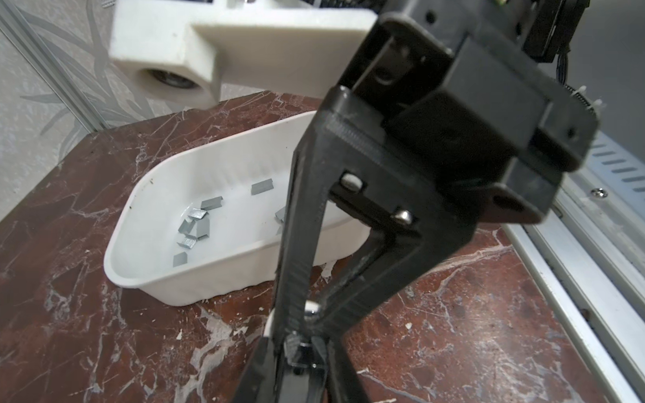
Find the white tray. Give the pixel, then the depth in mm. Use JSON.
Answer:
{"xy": [169, 292], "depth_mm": 207}

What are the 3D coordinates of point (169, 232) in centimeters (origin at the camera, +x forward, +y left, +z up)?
(29.5, 17.9, -3.4)

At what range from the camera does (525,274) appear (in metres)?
0.21

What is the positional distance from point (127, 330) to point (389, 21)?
0.31m

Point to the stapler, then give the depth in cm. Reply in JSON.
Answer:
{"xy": [303, 394], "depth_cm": 7.6}

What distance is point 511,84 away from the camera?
0.224ft

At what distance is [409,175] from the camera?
0.09 metres

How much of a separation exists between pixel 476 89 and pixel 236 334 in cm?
22.8

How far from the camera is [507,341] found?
0.19 meters

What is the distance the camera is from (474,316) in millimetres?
201

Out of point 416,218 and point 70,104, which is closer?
point 416,218

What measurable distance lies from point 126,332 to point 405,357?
0.25 metres

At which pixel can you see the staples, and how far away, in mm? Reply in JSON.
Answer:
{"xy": [194, 227], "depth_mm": 302}

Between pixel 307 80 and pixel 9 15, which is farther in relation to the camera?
pixel 9 15

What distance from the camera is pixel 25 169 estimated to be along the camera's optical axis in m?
0.48

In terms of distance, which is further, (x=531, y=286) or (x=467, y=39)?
(x=531, y=286)

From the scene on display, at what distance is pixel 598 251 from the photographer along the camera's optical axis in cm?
21.8

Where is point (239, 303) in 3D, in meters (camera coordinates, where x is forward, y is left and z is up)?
(0.237, 0.077, -0.087)

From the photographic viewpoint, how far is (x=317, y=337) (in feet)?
0.30

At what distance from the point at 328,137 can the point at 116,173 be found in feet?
1.66
